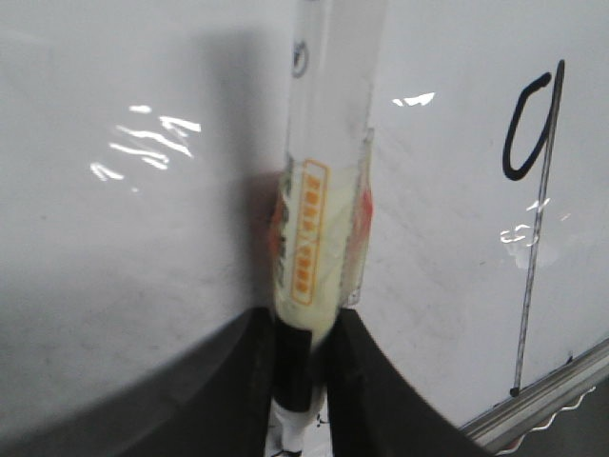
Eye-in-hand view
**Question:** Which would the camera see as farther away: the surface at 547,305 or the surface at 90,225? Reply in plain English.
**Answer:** Of the surface at 547,305 and the surface at 90,225, the one sitting further away is the surface at 547,305.

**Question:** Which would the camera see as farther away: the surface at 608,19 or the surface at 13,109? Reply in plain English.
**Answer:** Of the surface at 608,19 and the surface at 13,109, the one sitting further away is the surface at 608,19.

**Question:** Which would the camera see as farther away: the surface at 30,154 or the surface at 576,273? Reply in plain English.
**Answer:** Of the surface at 30,154 and the surface at 576,273, the one sitting further away is the surface at 576,273.

